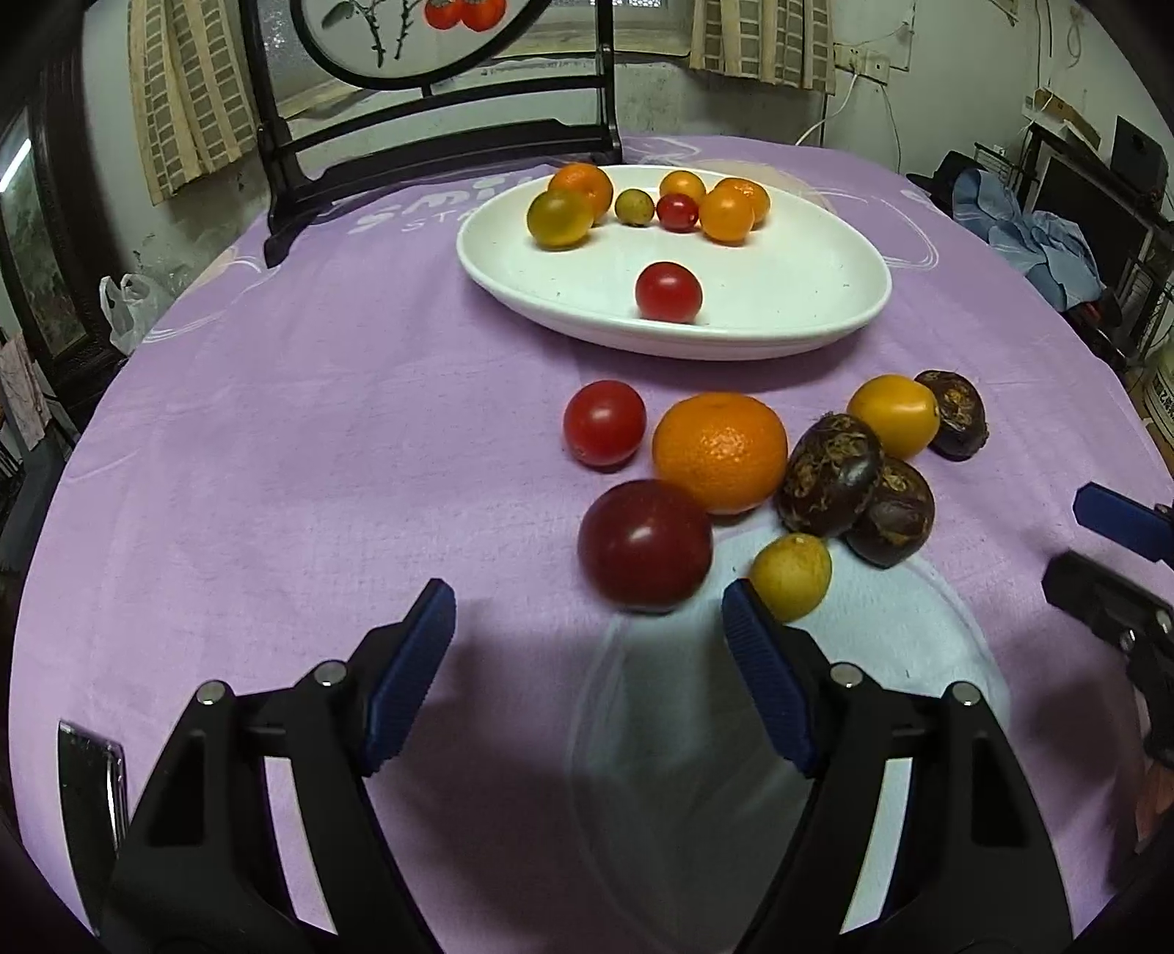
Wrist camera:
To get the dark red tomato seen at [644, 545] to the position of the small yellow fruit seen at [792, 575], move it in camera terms 0.04 m to the right, 0.01 m down and 0.00 m forward.
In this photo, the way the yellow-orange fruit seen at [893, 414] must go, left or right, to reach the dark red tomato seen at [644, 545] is left.
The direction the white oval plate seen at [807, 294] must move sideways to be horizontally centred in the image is left.
